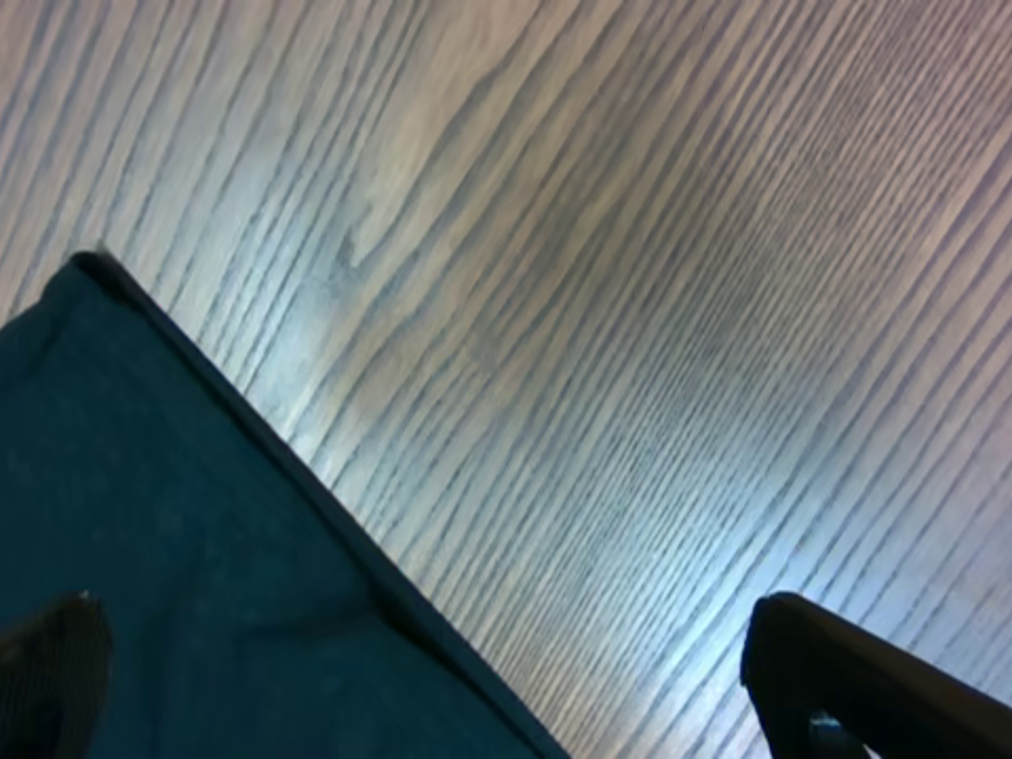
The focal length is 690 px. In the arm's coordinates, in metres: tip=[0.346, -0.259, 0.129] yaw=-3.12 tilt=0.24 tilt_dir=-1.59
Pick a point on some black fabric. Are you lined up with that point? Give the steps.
Black fabric: pixel (91, 475)
Where the gripper would land: (424, 405)
Offset right in the picture ≈ -0.114 m
Offset up in the picture ≈ -0.025 m
Picture right, in the arm's axes = (cos(yaw), sin(yaw)) = (cos(-3.12), sin(-3.12)) = (-1.000, -0.022)
Picture up, in the arm's axes = (-sin(yaw), cos(yaw)) = (0.022, -1.000)
Move = offset right · picture right + offset up · picture up = -0.114 · (-1.000, -0.022) + (-0.025) · (0.022, -1.000) = (0.113, 0.028) m
New position = tip + move = (0.346, -0.259) + (0.113, 0.028) = (0.459, -0.231) m
Length of the move = √(0.113² + 0.028²) = 0.116 m
Lined up (within 0.02 m)? 0.116 ≥ 0.02, so no
